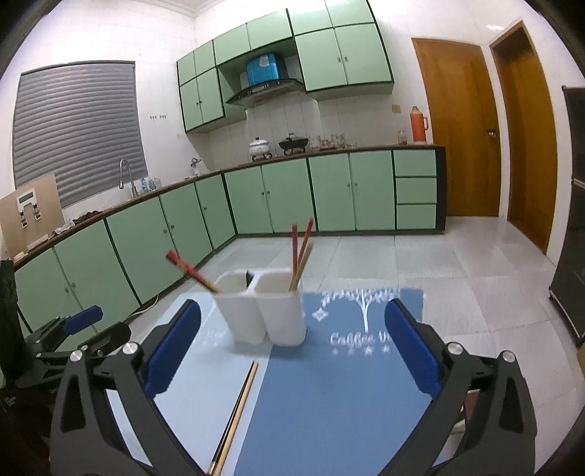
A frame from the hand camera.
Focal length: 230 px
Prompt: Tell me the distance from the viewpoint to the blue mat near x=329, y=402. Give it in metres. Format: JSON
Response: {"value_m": 0.25}

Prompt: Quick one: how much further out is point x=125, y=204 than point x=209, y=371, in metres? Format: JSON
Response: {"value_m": 0.89}

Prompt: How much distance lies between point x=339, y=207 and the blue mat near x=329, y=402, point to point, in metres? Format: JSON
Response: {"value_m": 1.82}

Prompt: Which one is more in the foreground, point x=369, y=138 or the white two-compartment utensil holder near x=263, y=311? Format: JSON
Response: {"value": "white two-compartment utensil holder near x=263, y=311"}

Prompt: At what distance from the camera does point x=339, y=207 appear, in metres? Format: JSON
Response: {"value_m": 1.96}

